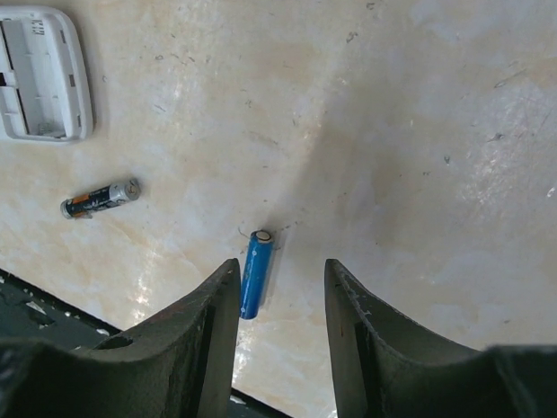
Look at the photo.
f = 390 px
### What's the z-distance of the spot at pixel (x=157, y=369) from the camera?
Roughly 2.0 in.

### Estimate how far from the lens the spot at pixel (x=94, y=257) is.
Roughly 8.2 in.

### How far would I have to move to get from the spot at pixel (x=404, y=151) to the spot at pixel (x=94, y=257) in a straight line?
Roughly 6.5 in.

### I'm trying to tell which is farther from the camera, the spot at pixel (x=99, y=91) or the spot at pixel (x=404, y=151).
The spot at pixel (x=99, y=91).

